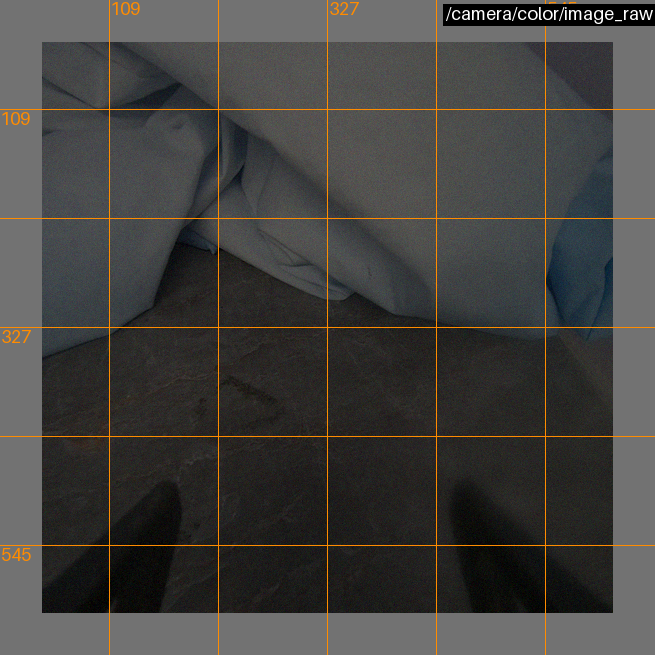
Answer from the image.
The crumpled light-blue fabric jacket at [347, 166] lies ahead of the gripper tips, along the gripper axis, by 10 cm.
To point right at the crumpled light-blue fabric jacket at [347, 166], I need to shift 2 cm to the right and 8 cm up.
